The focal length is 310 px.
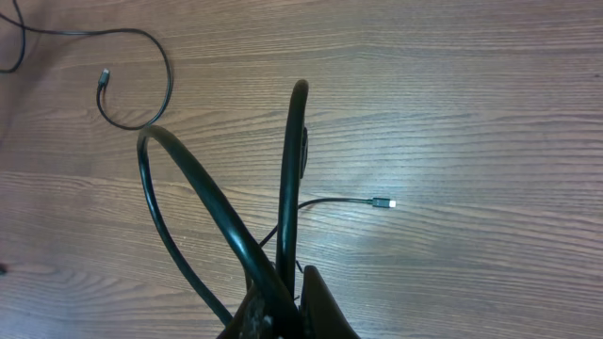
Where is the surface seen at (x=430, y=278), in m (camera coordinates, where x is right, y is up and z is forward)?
(0.167, -0.141, 0.387)

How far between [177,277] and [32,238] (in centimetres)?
30.9

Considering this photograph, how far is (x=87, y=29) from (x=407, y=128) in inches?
24.41

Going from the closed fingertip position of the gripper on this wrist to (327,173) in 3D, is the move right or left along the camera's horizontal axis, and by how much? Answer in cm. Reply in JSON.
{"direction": "right", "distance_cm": 4.1}

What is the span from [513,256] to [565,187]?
0.103 meters

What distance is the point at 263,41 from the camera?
0.489 meters

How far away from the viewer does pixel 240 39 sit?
0.500m

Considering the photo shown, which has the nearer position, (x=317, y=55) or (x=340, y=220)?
(x=340, y=220)

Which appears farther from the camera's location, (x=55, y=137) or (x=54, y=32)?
(x=54, y=32)

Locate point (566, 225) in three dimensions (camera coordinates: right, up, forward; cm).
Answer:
(31.9, -6.8, 36.0)

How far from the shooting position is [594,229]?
0.353m

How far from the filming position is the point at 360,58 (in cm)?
44.7

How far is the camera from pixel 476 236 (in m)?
0.381

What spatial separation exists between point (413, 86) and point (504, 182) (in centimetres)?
17.1

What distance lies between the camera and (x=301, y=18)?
18.83 inches

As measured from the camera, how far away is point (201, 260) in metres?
0.465

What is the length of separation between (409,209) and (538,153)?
17.1 cm

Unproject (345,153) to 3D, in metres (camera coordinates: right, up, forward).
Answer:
(0.066, 0.021, 0.434)

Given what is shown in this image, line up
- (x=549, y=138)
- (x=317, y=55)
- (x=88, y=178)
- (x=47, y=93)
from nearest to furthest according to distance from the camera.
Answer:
(x=549, y=138) → (x=317, y=55) → (x=88, y=178) → (x=47, y=93)

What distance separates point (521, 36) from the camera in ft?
1.308

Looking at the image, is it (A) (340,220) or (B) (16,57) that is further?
(B) (16,57)

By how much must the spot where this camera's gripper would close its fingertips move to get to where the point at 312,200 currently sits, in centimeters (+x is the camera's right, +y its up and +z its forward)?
(1.9, -1.1, 34.1)

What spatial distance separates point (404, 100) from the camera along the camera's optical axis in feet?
1.391

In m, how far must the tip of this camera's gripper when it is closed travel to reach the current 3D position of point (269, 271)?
0.022

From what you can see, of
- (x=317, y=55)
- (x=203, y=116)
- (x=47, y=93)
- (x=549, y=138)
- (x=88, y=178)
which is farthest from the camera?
(x=47, y=93)

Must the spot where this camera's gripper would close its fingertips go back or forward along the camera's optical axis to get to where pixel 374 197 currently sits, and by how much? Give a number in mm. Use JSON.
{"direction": "forward", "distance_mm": 321}

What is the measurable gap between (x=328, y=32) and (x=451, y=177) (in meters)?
0.276
